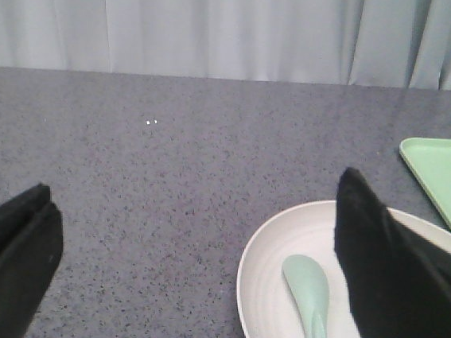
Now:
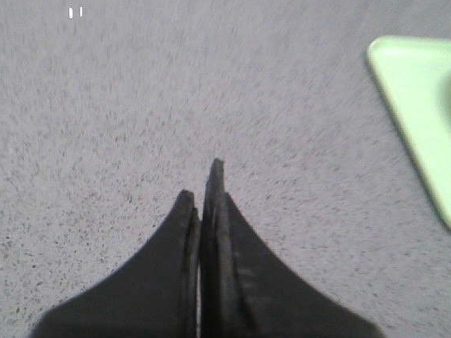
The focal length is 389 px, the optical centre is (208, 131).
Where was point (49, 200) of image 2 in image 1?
[135, 258]
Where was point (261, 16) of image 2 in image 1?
[302, 122]
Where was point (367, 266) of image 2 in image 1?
hidden
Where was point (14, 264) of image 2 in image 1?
[108, 306]
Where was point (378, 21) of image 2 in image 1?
[407, 126]
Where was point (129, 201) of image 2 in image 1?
[199, 262]
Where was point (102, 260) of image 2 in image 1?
[179, 307]
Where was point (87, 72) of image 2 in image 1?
[162, 164]
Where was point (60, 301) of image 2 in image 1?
[146, 337]
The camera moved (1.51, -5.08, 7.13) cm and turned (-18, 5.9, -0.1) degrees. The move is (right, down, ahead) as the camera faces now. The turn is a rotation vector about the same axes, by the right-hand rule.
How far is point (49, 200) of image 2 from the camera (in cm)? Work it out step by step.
Same point in image 1: (135, 258)
Lens distortion: small
Without the rotation = (135, 258) rotated by (18, -5.9, 0.1) degrees = (97, 133)
Shift in y = 133 - 200 = -67 px
Pixels from centre = 133 - 131 = 2 px
Depth = (focal length * move down - pixels from centre * move ahead) / shift = (389 * (-5.08) - 2 * 7.13) / (-67) = (-1976.12 - 14.26) / (-67) = -1990.38 / (-67) = 29.7 cm
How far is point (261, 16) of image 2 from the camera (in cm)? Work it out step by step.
Same point in image 1: (302, 122)
Lens distortion: small
Without the rotation = (302, 122) rotated by (18, -5.9, 0.1) degrees = (265, -4)
Shift in y = -4 - 16 = -20 px
Pixels from centre = -4 - 131 = -135 px
Depth = (focal length * move down - pixels from centre * move ahead) / shift = (389 * (-5.08) - (-135) * 7.13) / (-20) = (-1976.12 - (-962.55)) / (-20) = -1013.57 / (-20) = 50.7 cm
